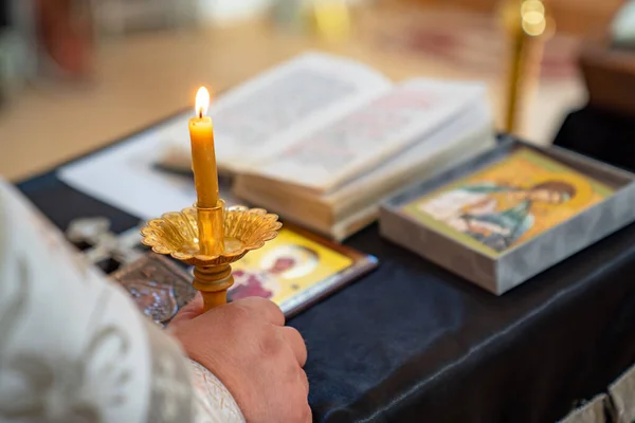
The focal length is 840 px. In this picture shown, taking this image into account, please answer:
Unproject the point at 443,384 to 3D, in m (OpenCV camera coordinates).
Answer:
(0.11, 0.15, 0.71)

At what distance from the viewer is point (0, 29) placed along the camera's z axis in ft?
8.87

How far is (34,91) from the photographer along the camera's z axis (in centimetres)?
281

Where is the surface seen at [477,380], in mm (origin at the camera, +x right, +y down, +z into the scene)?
(140, 147, 730)

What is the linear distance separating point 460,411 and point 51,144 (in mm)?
1970

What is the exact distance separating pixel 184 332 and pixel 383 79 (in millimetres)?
649

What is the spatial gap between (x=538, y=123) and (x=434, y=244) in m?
1.71

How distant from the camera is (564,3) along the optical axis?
310 centimetres

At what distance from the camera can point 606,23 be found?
51.8 inches

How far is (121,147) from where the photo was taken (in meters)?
1.17

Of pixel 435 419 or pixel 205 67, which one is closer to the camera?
pixel 435 419

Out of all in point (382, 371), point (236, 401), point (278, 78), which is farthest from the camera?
point (278, 78)

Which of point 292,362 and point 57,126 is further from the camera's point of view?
point 57,126

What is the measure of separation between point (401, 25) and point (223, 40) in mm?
694

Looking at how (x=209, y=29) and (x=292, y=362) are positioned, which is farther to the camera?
(x=209, y=29)

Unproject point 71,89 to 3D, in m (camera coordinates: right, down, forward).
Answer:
(-0.82, -0.41, 2.81)

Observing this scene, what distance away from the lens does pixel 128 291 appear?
77 cm

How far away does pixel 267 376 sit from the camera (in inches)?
23.2

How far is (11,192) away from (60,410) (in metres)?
0.11

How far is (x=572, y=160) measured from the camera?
3.07ft

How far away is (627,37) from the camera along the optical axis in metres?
1.20

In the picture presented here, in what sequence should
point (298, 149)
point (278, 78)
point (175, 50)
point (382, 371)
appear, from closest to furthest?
point (382, 371)
point (298, 149)
point (278, 78)
point (175, 50)

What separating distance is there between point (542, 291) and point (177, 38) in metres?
2.62
